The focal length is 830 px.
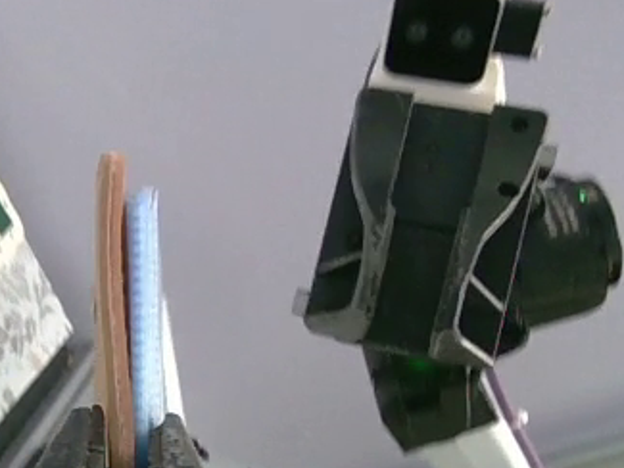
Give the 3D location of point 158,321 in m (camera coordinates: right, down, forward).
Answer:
(-0.025, 0.014, 0.133)

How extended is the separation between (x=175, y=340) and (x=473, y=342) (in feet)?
1.926

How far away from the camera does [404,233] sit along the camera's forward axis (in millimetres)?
336

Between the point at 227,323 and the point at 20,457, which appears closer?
the point at 20,457

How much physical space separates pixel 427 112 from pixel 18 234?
21.43 inches

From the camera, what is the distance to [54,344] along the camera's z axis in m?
0.763

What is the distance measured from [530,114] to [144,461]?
0.263 m

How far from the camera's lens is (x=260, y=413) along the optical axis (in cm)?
89.0

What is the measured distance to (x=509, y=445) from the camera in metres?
0.524

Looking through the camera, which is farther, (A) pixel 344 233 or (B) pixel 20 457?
(B) pixel 20 457

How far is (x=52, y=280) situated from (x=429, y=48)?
0.568m

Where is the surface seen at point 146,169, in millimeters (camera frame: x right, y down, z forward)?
(-166, -65, 822)

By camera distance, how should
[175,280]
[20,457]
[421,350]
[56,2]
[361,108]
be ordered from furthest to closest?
[175,280] → [56,2] → [20,457] → [361,108] → [421,350]

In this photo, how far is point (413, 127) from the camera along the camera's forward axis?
0.351 m

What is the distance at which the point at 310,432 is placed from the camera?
0.896 m

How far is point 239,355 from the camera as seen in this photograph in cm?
87.3

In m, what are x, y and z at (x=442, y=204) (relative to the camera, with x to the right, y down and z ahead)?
(0.047, -0.010, 0.336)

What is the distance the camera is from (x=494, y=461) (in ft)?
1.724

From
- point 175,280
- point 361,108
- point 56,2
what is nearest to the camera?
point 361,108

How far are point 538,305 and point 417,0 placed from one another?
16.1cm

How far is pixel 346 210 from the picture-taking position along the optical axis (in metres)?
0.341

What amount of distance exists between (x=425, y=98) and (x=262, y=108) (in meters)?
0.459

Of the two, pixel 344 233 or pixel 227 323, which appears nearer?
pixel 344 233
